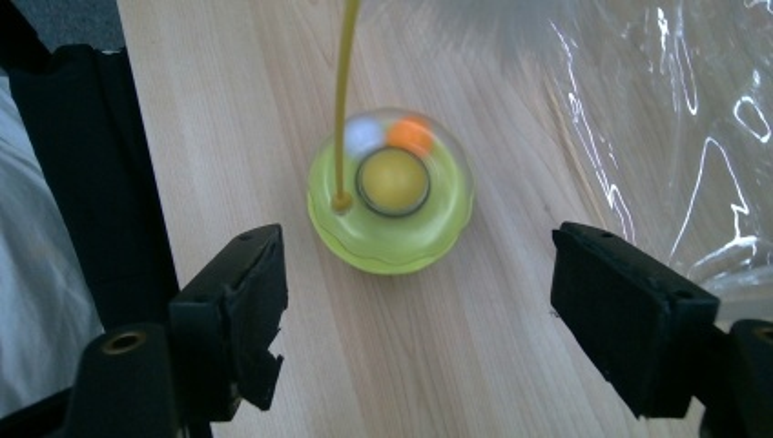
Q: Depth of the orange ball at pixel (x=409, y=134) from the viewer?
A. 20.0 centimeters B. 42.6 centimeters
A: A.
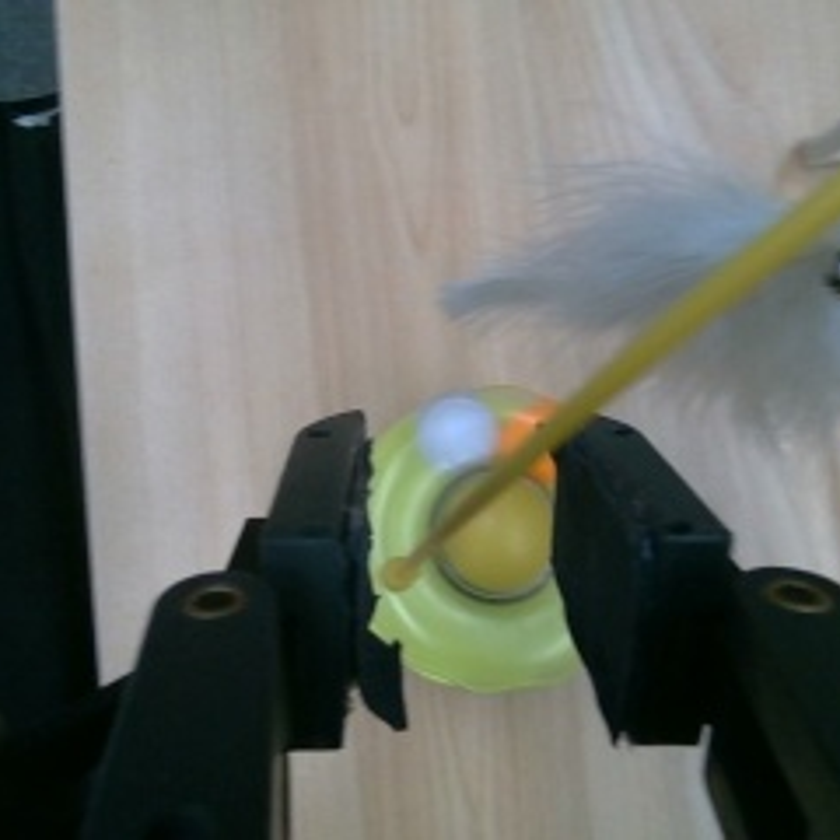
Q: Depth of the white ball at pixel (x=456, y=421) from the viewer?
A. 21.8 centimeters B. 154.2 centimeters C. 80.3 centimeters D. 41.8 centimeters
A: A.
